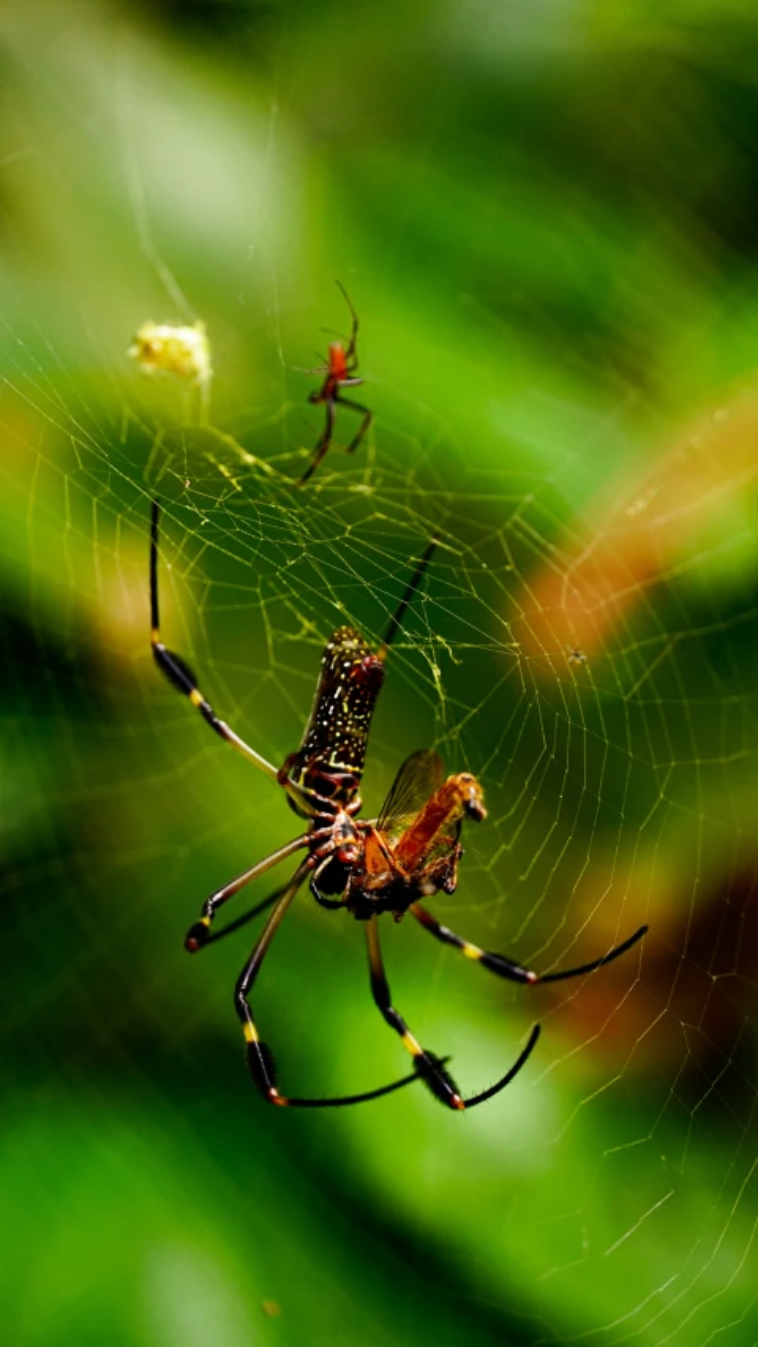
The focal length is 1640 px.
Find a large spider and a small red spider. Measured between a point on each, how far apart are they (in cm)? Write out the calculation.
Large spider: pixel (359, 850), depth: about 22.8 cm
Small red spider: pixel (332, 389), depth: about 24.6 cm
Gap across the image: about 6.8 cm
Depth gap = 24.6 - 22.8 = 1.8 cm
Straight-line distance = sqrt(gap across the image^2 + depth gap^2) = sqrt(6.8^2 + 1.8^2) = 7.0 cm
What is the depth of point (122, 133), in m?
0.251
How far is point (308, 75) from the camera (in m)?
0.255
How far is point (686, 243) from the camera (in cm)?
24.7
